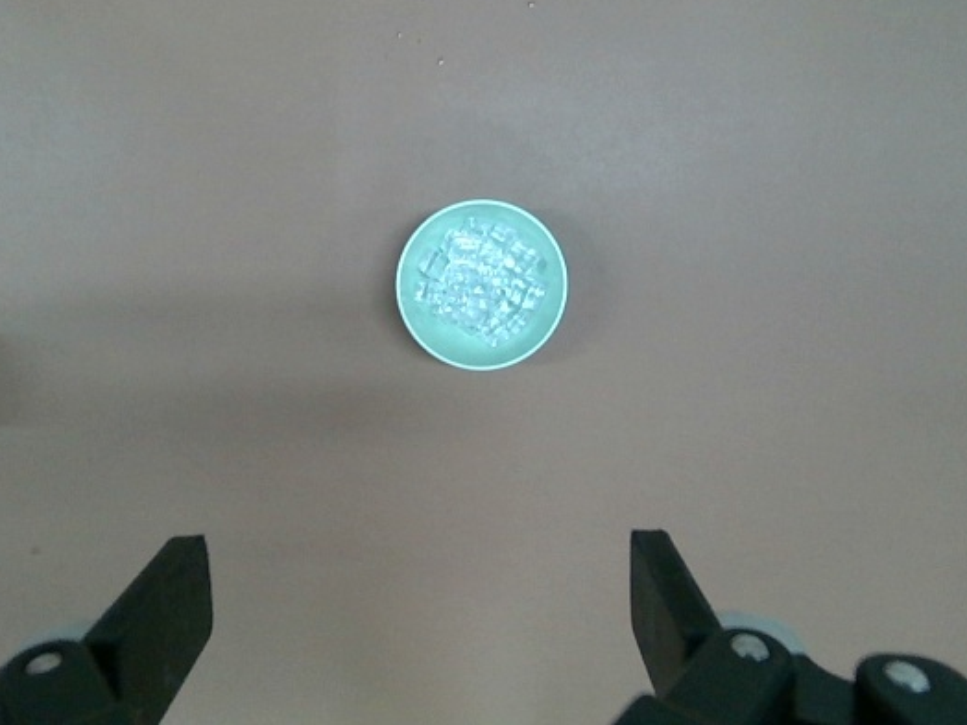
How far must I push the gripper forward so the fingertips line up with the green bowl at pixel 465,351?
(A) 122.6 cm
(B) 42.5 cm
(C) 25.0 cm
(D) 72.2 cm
(B) 42.5 cm
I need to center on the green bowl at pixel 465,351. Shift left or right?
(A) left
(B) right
(B) right
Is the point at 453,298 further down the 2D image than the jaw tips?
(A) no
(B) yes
(A) no
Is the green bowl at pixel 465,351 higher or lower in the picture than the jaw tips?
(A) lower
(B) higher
(B) higher
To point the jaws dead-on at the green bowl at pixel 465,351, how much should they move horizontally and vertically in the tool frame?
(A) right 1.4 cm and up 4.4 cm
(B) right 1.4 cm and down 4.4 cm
(B) right 1.4 cm and down 4.4 cm
